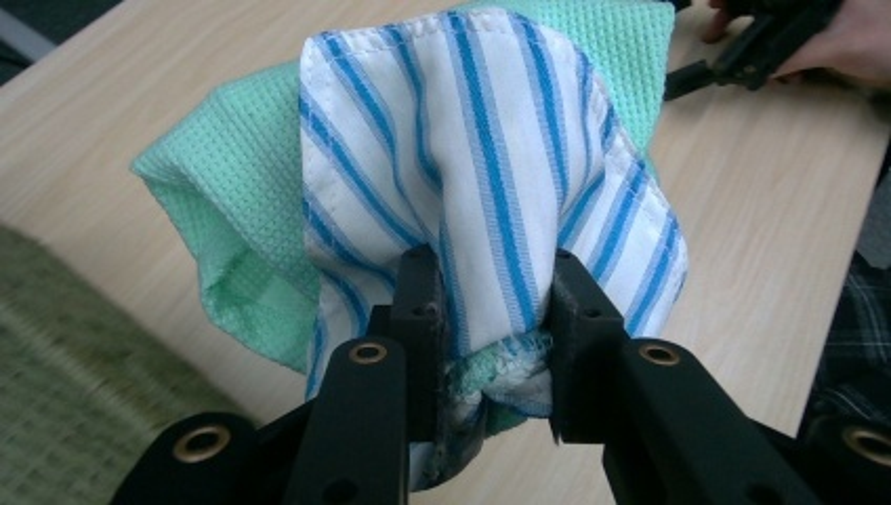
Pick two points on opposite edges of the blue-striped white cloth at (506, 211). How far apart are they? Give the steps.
True size: about 8.4 cm
Opposite edges: (305, 218), (667, 206)
Size in the image = sqrt((667 - 305)^2 + (218 - 206)^2) = 362 px
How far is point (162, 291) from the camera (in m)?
0.293
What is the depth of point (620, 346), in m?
0.074
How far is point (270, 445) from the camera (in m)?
0.064
